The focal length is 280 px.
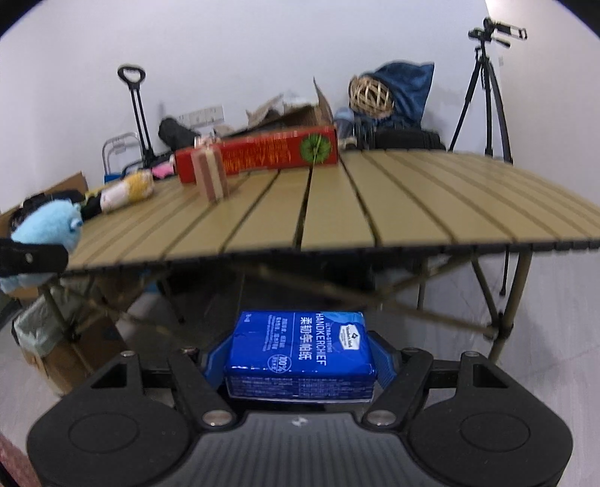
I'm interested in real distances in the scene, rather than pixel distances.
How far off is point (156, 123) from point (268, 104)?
70.6 cm

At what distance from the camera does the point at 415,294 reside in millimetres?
926

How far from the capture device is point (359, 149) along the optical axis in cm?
67.8

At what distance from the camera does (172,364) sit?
3.18 inches

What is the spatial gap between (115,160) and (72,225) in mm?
1533

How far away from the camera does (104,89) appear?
3.337 feet

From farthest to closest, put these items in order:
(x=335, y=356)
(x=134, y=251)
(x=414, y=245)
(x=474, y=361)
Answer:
(x=134, y=251) > (x=414, y=245) > (x=335, y=356) > (x=474, y=361)

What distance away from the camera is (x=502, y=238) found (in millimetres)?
180

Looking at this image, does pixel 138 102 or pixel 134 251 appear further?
pixel 138 102

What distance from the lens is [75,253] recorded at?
0.932 feet

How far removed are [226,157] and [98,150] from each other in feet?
4.409

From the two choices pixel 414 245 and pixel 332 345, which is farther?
pixel 414 245

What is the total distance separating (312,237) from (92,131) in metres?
1.734

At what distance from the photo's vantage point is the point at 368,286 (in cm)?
82.2

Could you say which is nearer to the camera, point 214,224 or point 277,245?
point 277,245

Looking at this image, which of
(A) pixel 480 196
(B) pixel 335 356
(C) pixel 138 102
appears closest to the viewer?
(B) pixel 335 356

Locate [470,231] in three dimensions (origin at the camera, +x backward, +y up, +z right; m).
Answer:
(-0.195, 0.031, 0.137)

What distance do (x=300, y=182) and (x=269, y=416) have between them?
1.252 feet

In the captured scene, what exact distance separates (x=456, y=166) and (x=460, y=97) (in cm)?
98.1

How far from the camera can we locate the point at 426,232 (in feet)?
0.660

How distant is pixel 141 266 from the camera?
0.219m

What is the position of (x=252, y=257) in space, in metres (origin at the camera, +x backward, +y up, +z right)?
(-0.203, 0.009, -0.036)

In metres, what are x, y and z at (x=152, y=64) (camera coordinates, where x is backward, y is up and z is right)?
(-0.982, 1.054, -0.764)
